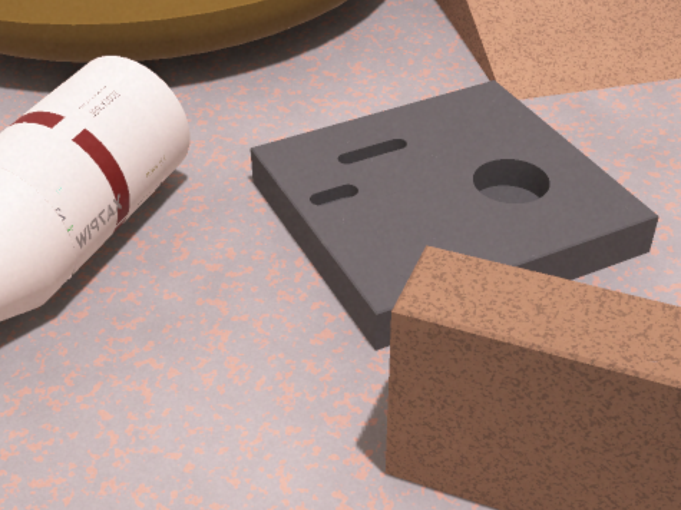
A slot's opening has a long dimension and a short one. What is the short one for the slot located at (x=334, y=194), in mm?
Approximately 7 mm.
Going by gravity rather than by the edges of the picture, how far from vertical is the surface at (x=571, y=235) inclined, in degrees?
Approximately 89 degrees.
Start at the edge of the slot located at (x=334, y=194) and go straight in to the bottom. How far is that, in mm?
Approximately 5 mm.
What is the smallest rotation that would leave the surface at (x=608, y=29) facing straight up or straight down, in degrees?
Approximately 20 degrees.
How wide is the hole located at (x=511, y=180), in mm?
Approximately 23 mm.
